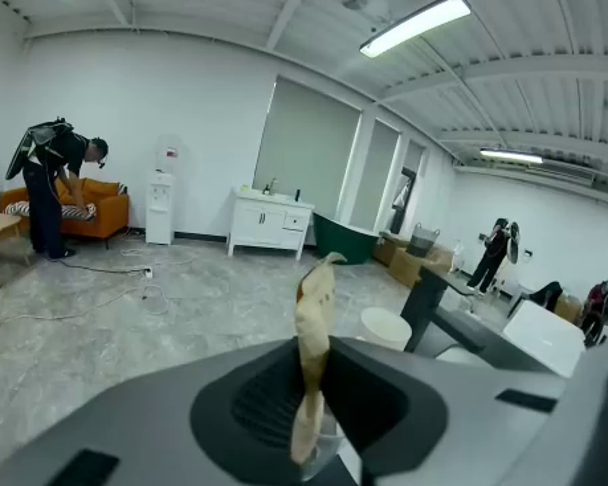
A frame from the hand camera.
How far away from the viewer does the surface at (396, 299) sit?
Close to 88.1 inches.
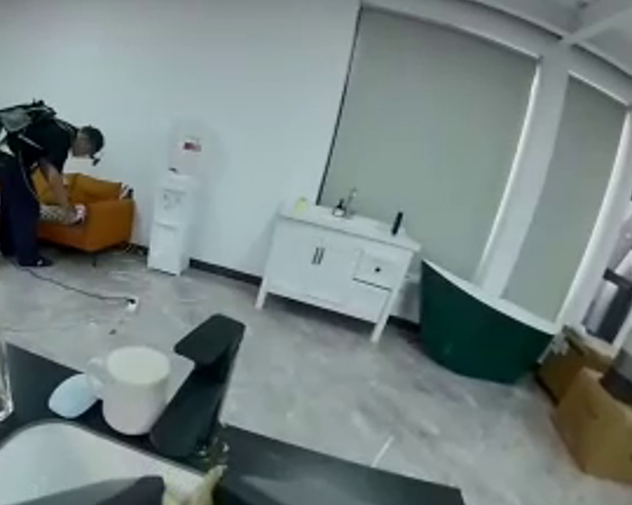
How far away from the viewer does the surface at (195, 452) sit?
Close to 14.8 inches.
